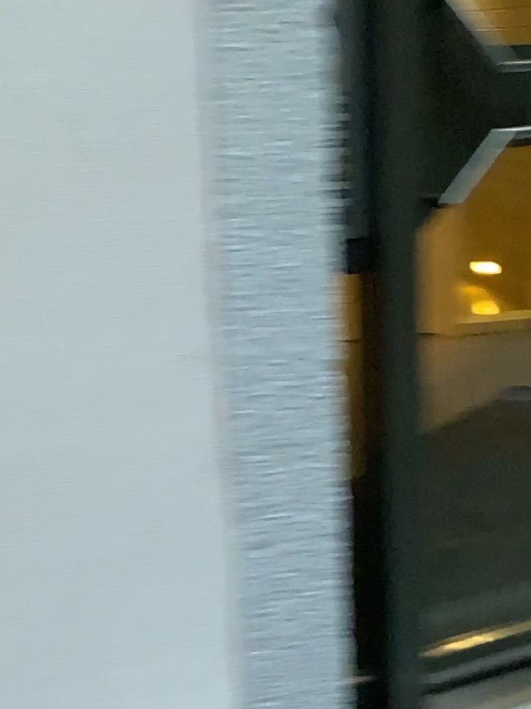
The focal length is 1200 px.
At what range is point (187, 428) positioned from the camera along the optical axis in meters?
1.52

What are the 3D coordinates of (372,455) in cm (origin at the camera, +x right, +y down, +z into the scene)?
(17, 17, 195)

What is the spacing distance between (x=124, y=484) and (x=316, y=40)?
594mm

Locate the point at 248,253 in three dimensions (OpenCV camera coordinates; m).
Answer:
(-0.02, -0.13, 1.51)

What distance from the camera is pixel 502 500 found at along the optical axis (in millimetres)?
3096

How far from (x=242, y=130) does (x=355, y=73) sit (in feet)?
0.63

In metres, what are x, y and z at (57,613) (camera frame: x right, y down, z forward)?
(-0.26, 0.32, 1.50)

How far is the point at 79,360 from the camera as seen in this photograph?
4.73 ft

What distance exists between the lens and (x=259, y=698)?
5.45 ft

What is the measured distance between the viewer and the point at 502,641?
2299 millimetres

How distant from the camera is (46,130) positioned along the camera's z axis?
1.37 m

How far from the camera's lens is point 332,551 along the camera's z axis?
1658 mm

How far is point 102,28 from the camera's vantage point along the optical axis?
1.37m

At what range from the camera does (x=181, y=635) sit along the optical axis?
1.58 meters
